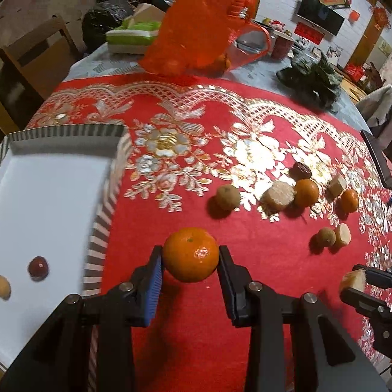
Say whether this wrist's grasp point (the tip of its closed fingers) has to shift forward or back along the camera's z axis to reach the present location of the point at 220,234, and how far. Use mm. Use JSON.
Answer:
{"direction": "forward", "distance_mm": 48}

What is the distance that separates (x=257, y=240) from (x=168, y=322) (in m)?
0.118

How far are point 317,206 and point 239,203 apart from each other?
11.8 centimetres

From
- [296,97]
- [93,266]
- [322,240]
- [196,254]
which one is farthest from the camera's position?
[296,97]

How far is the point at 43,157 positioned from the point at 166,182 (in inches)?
7.20

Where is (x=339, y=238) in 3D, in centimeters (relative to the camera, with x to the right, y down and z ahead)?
(17.6, 5.0, 17.2)

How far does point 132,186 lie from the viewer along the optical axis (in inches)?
7.37

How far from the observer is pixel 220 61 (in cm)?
28.2

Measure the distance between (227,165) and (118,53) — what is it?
41.0 centimetres

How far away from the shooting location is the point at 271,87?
316mm

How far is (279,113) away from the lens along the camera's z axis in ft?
0.887

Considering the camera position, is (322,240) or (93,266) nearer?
(93,266)

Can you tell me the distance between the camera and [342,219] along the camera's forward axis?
0.201m

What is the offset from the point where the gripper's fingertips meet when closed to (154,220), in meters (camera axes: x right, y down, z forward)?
(-0.036, -0.016, 0.046)

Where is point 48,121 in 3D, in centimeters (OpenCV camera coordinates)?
(-24.5, -12.9, 21.9)

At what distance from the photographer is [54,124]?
0.217m

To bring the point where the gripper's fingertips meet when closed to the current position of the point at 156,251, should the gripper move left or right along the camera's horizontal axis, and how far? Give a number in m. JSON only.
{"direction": "left", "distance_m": 0.020}

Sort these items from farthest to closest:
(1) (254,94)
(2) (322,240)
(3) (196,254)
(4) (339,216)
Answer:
(1) (254,94) > (4) (339,216) > (2) (322,240) > (3) (196,254)

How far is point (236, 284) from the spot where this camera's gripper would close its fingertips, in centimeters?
5.5

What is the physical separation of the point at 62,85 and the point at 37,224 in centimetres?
30.5

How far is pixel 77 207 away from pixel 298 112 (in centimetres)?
38.0

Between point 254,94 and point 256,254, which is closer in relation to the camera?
point 256,254

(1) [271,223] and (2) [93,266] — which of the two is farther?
(1) [271,223]

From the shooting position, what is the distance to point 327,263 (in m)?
0.174

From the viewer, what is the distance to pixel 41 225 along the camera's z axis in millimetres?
154

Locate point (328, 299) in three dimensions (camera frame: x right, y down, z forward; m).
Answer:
(0.163, 0.123, 0.155)

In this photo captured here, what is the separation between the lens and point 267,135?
0.241m
